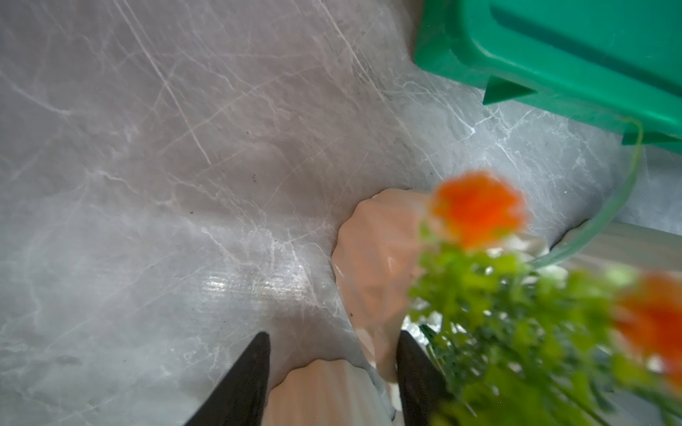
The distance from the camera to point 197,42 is 122 mm.
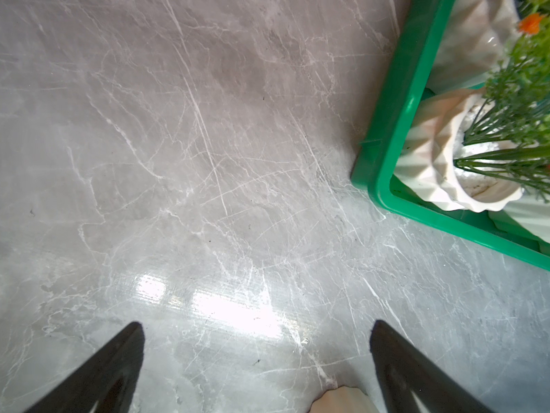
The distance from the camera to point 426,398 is 73 mm.
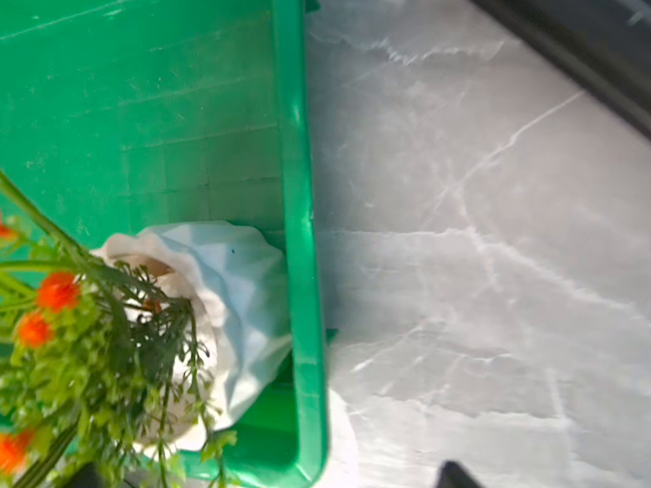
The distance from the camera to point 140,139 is 246 mm.
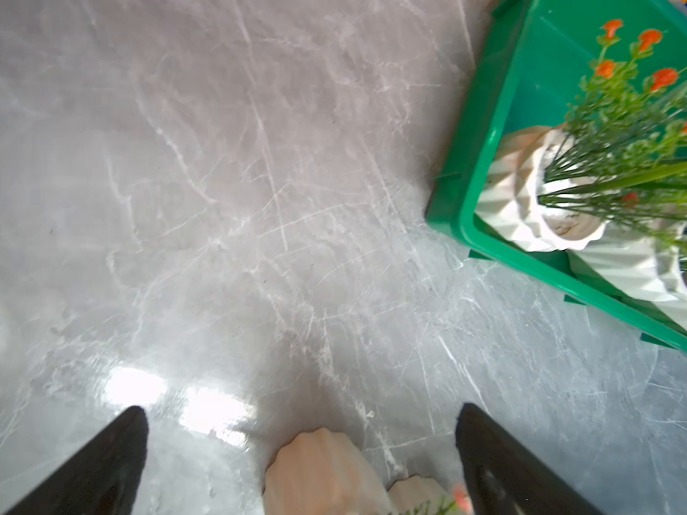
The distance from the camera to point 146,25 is 201 mm.
